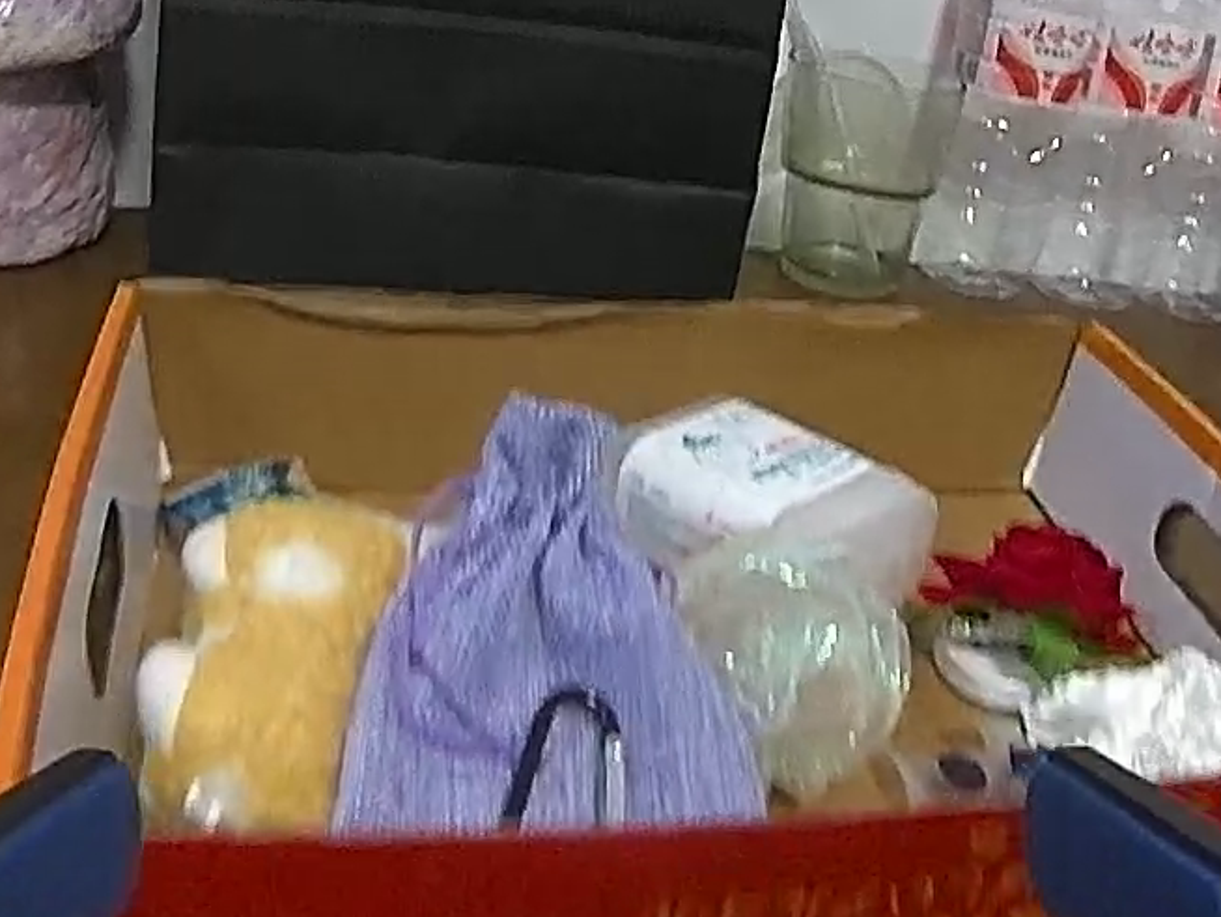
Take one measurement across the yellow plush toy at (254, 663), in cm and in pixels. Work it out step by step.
True span ≈ 4.0 cm
Endpoints: (178, 640), (353, 693)
Span in the image = √((353 - 178)² + (693 - 640)²) = 183 px
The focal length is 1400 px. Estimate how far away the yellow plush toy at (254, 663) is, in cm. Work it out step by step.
Distance from the camera = focal length × true span / span in the image = 1400 × 4.0 / 183 = 30.6 cm
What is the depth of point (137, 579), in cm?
37.1
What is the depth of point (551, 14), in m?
0.55
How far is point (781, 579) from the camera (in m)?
0.33
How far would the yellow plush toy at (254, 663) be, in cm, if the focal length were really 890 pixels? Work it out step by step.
Distance from the camera = focal length × true span / span in the image = 890 × 4.0 / 183 = 19.5 cm
